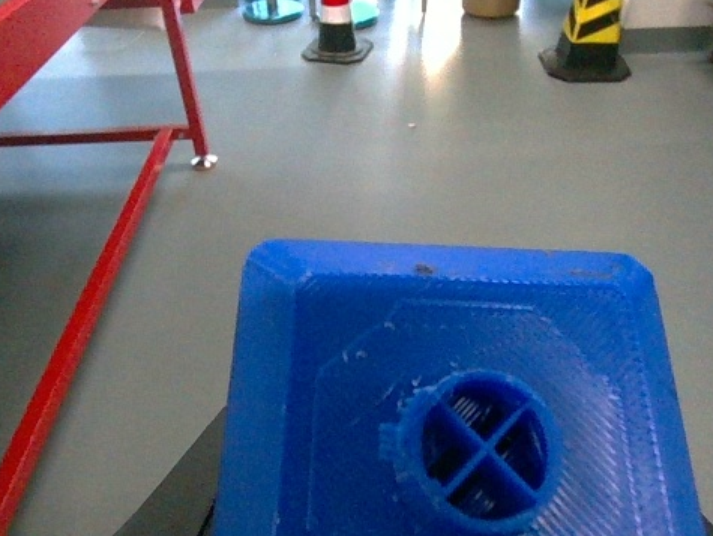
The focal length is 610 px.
(1) Camera distance of the surface at (431, 398)? Measure in centimeters. Just the number.
Solution: 6.3
(2) Find the depth of the surface at (470, 302). Measure in centimeters. Just the number.
Solution: 6.5
(3) the camera and the surface at (338, 520) less than 5 centimeters apart? (Y/N)
Solution: N
(4) What distance is the surface at (395, 349) from the camera at? Measure in centimeters. Just the number.
Solution: 6.4
(5) camera to the surface at (649, 445) distance pls
Measure in centimeters. Just the number.
Solution: 6.4
(6) distance camera the surface at (409, 511)
Measure in centimeters. Just the number.
Solution: 6.5
